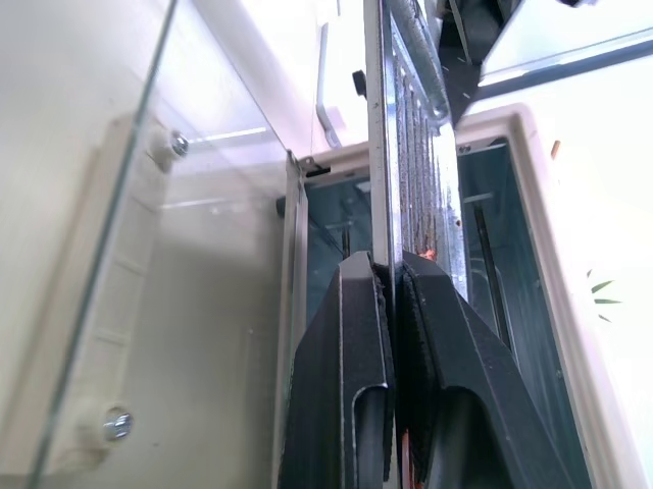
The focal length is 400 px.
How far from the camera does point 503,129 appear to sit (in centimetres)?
23.1

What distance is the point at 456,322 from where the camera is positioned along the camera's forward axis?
6.7 cm

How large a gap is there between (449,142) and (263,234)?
0.543ft

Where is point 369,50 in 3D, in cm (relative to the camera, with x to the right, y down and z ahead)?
(1.1, -4.4, 9.1)

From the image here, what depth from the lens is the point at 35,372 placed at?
0.14 meters

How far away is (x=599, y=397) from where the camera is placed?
0.16 m

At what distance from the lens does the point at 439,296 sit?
7.2 centimetres

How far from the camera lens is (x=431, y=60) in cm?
15.6

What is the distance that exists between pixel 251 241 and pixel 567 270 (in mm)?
208

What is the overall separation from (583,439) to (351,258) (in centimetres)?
15.2

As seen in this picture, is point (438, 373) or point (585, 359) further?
point (585, 359)

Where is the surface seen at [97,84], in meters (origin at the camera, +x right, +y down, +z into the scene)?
(-0.108, -0.078, 0.192)

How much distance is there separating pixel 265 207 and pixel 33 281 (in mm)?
206

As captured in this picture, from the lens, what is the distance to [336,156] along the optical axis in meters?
0.29

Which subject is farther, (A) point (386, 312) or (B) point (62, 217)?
(B) point (62, 217)

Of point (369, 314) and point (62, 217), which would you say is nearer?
point (369, 314)

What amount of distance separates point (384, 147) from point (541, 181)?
0.514 ft

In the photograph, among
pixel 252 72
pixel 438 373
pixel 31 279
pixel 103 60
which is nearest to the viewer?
pixel 438 373

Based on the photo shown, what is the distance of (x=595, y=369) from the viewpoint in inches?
6.60

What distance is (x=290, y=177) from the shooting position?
0.29 m

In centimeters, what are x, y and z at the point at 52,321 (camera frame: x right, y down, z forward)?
(-10.1, 2.8, 14.9)

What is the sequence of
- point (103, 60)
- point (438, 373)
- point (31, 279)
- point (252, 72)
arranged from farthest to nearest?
point (252, 72)
point (103, 60)
point (31, 279)
point (438, 373)

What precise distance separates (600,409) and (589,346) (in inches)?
0.97
